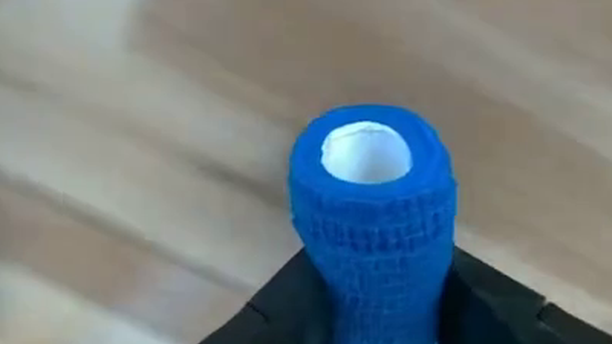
Measure how far the blue roll located at x=369, y=217 and the white core located at x=364, y=152 are from each other.
1) 28mm
2) 52mm
3) 97mm
4) 15mm
4
Depth estimate for the white core located at x=364, y=152, please.
1) 87mm
2) 170mm
1
What depth does the camera see the point at x=348, y=327 at?
1) 160mm
2) 90mm
2
Tell which is farther away: the point at x=335, y=69 or the blue roll located at x=369, y=217.
1) the blue roll located at x=369, y=217
2) the point at x=335, y=69
2
i need the depth for the point at x=384, y=40
1) 68mm
2) 101mm
3) 46mm
4) 149mm
2
Please verify whether the lens is less than 300mm from the point at x=554, y=298.
1) No
2) Yes
2
Tell me the distance between the camera and the point at x=198, y=234.
1) 276mm
2) 145mm
2
Distance of the point at x=115, y=222 from the lens?
1) 230mm
2) 150mm
2
